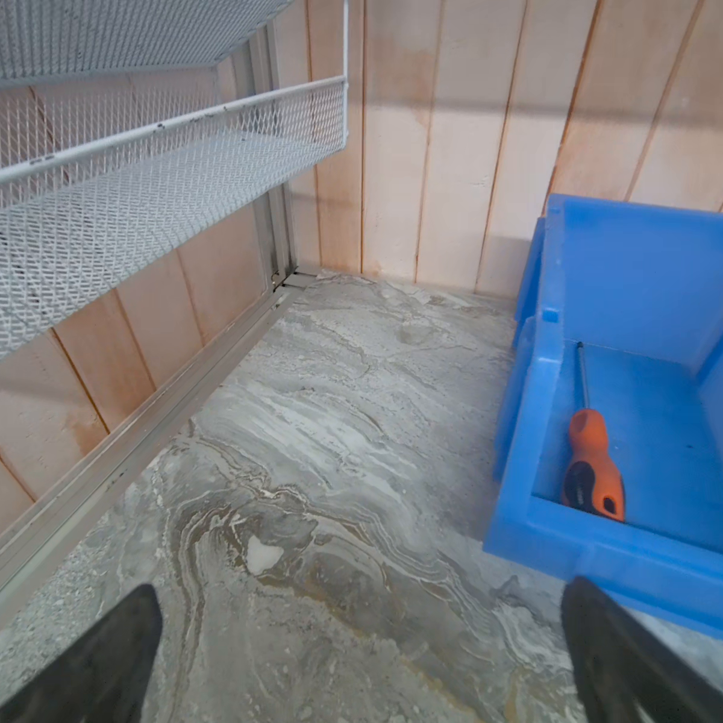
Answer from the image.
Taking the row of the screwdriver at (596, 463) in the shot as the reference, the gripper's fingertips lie below it.
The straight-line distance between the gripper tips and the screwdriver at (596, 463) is 0.181 meters.
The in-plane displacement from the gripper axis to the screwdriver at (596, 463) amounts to 0.129 meters to the right and 0.055 meters down.
